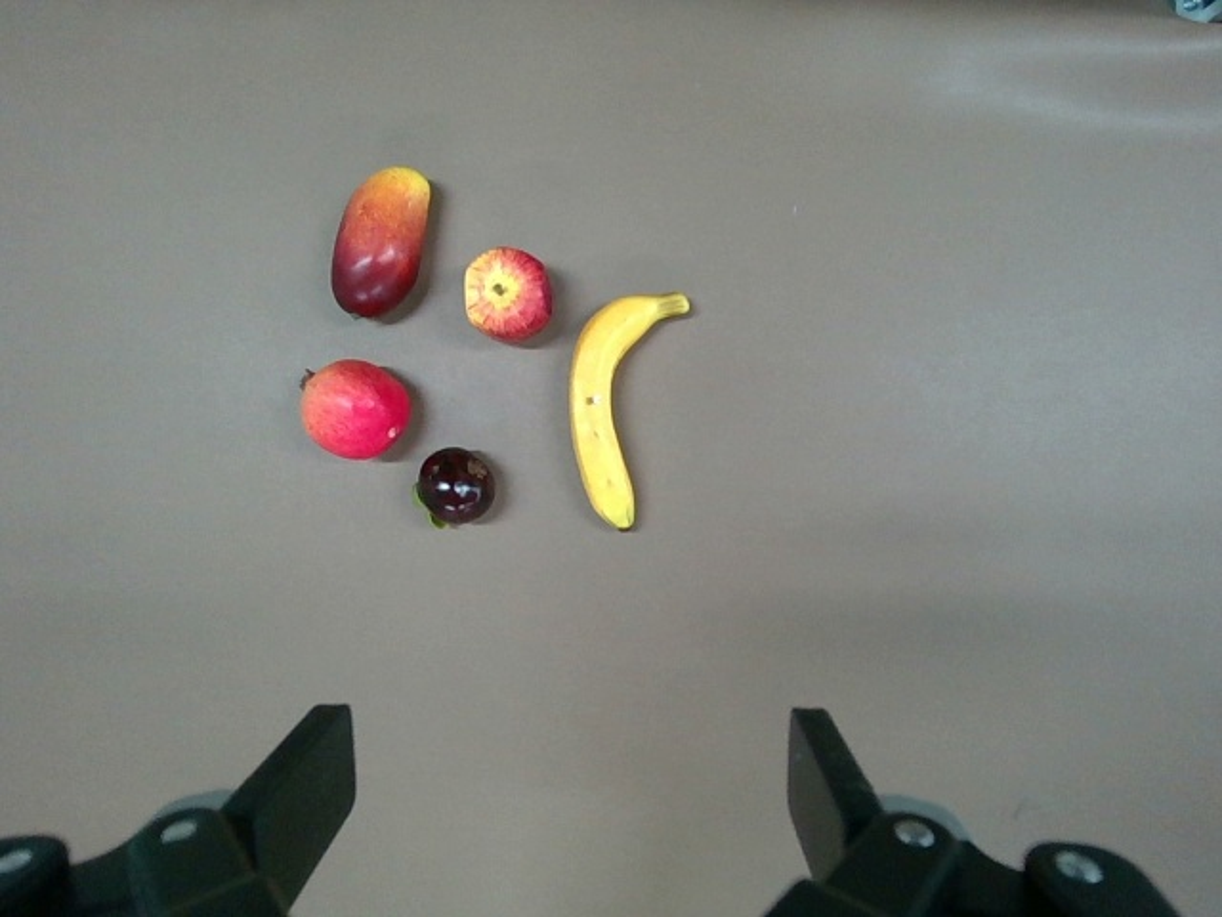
If the plain pinkish-red round fruit near 354,405 is pushed straight away from the banana, which way does the plain pinkish-red round fruit near 354,405 slide in the image, left or right?
A: right
B: left
Answer: B
To move the view from the banana over to the plain pinkish-red round fruit near 354,405, should the camera pan right or left?
A: right
B: left
Answer: B
